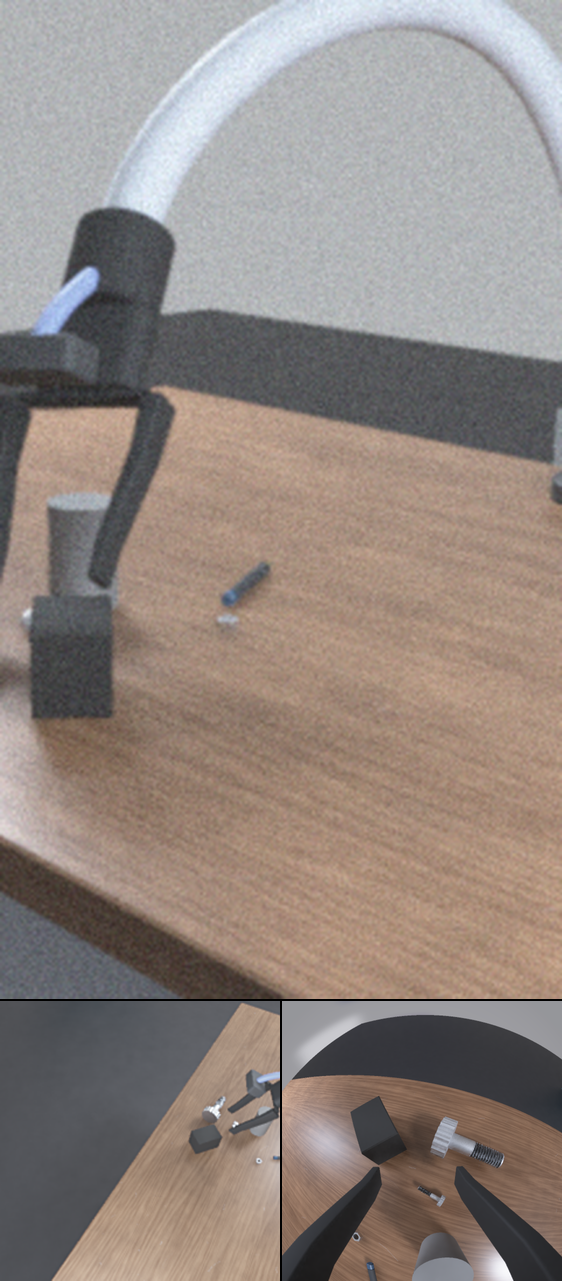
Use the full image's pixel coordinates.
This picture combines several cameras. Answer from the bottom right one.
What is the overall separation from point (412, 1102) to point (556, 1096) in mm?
2135

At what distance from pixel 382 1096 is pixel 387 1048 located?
1.975 meters

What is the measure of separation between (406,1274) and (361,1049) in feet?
8.732

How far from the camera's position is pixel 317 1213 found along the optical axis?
0.456 feet

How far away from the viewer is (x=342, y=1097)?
0.238 metres

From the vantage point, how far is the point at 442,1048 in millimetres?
1438

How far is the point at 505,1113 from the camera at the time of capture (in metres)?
0.188

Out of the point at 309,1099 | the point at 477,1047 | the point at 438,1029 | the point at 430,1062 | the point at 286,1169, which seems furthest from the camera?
the point at 438,1029

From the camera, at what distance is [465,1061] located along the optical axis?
4.141 feet

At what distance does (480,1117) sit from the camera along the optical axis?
0.187m

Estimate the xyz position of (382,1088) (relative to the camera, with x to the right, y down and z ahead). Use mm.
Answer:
(-79, -104, 232)

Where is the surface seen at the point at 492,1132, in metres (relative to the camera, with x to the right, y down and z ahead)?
(0.108, -0.013, 0.175)

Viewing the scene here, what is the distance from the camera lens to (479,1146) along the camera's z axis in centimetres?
13.5

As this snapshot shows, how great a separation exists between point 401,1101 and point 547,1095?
1.879 meters

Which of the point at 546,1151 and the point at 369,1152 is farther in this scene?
the point at 546,1151

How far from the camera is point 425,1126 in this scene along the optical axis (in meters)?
0.187

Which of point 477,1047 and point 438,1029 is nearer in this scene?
point 477,1047

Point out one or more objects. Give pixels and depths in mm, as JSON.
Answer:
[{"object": "cylinder", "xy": [442, 1260], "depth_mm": 61}, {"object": "nut", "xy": [356, 1237], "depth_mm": 124}, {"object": "bolt", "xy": [433, 1196], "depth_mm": 137}, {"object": "block", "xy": [376, 1132], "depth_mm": 132}]
